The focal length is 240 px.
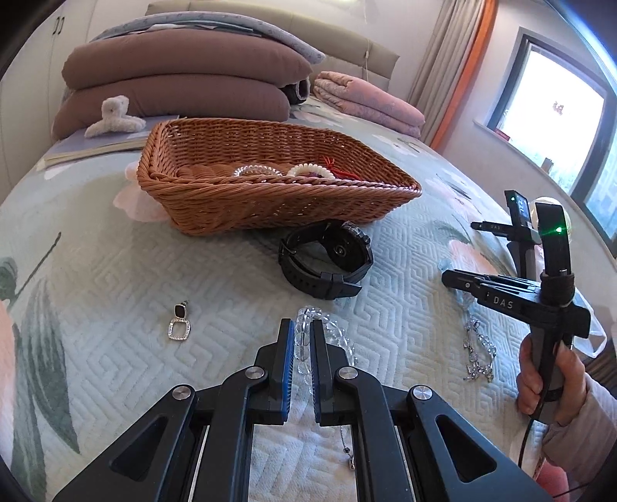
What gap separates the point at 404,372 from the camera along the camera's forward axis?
154 mm

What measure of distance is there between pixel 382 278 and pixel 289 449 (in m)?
0.168

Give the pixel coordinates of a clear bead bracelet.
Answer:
(339, 334)

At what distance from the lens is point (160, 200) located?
13.3 centimetres

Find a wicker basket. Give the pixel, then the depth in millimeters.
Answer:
(216, 192), 131 millimeters

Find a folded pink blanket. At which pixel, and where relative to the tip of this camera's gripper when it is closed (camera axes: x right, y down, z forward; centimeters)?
[366,100], offset (33.7, -90.3, 89.2)

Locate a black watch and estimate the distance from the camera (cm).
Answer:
(328, 258), 21.3 cm

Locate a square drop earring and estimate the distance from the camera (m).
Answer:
[179, 324], 0.135 m

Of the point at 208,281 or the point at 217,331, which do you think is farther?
the point at 208,281

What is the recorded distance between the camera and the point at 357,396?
0.220 feet

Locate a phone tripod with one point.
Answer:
[520,231]

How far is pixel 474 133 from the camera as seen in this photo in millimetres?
1377

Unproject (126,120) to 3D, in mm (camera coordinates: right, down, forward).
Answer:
(-313, -253, 274)

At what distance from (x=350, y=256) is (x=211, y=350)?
0.418 ft

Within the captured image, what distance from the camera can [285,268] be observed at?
0.179m

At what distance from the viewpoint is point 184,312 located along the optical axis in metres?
0.138

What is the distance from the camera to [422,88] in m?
1.613

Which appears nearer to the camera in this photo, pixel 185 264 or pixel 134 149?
pixel 185 264

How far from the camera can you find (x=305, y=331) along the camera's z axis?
15.3cm

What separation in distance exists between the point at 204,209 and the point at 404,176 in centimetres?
23.7

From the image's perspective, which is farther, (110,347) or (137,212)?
(137,212)

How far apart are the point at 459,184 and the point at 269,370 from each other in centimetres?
97.8

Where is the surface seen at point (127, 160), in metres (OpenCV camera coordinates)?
(-0.251, -0.147, 0.247)
